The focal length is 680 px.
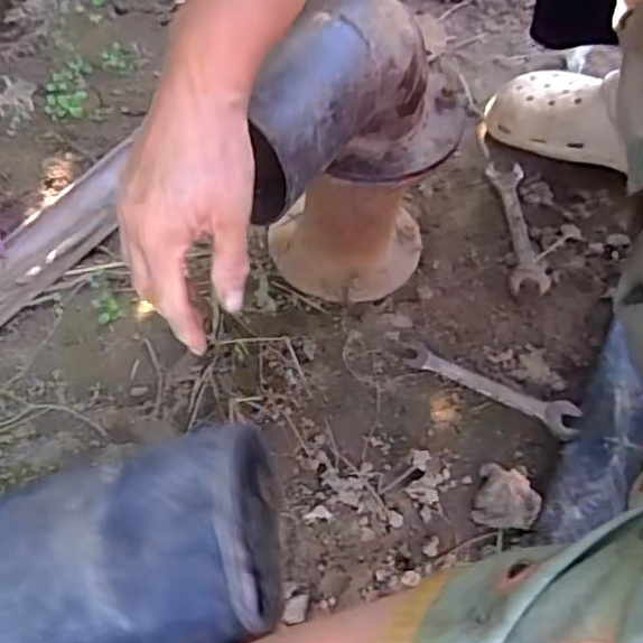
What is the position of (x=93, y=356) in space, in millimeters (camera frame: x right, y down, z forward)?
(-214, 33, 616)

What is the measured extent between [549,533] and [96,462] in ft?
1.219

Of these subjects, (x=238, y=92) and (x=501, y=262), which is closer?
(x=238, y=92)

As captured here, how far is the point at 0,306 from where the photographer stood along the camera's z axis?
0.627 m

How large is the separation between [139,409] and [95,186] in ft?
0.832

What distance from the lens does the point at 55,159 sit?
0.746 meters

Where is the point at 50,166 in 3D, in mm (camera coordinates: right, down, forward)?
(-301, -171, 740)

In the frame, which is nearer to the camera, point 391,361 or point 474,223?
point 391,361

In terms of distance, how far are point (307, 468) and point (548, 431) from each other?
0.690 feet

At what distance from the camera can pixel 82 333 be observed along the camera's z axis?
62.9 cm

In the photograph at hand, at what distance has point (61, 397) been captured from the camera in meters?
0.590

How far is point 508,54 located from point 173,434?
0.630m

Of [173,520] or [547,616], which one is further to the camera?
[173,520]

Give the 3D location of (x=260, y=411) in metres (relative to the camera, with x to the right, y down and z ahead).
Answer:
(-0.055, 0.080, 0.591)

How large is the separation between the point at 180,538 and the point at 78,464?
24.8cm

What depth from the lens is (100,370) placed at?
61.0cm

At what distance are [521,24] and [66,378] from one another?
0.716m

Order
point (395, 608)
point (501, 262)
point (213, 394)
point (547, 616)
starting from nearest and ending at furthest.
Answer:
point (547, 616) → point (395, 608) → point (213, 394) → point (501, 262)

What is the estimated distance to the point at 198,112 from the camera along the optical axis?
333 millimetres

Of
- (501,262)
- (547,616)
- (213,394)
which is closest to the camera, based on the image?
(547,616)

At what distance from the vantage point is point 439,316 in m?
0.675

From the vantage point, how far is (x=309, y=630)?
338mm

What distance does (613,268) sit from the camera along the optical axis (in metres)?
0.730
